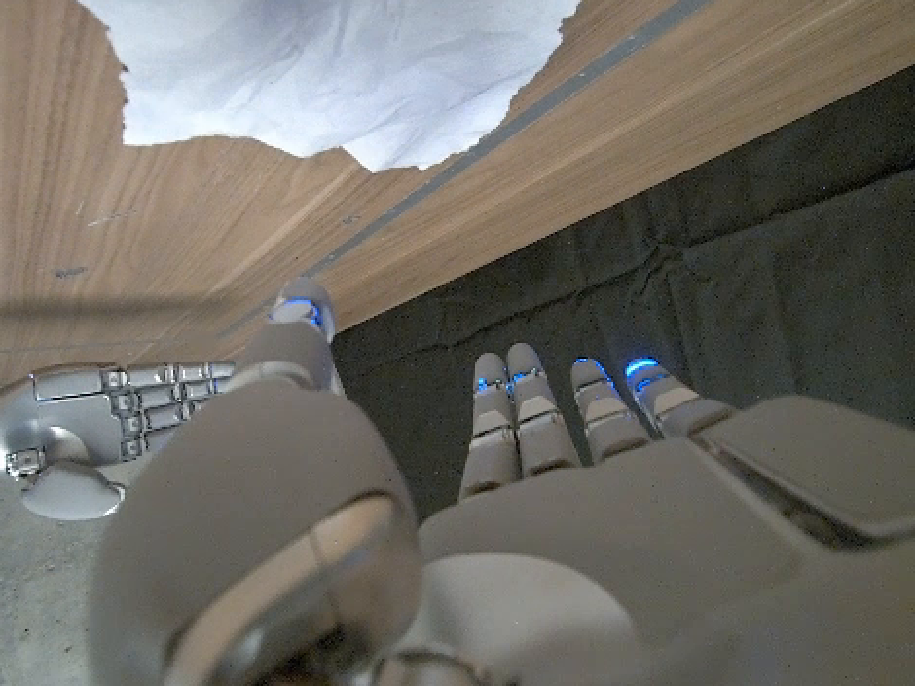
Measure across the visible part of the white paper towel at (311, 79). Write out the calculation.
Actual size ~ 20.5 cm
Edge pixels: (123, 79), (530, 79)
Size in the image = 530 - 123 = 407 px
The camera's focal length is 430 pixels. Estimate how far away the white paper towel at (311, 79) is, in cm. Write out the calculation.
Depth = focal length * actual size / size in the image = 430 * 20.5 / 407 = 21.7 cm
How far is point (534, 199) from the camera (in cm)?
43.8
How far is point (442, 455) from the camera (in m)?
0.93
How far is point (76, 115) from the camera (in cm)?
20.3
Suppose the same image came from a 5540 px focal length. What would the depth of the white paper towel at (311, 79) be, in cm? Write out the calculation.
Depth = focal length * actual size / size in the image = 5540 * 20.5 / 407 = 279.0 cm
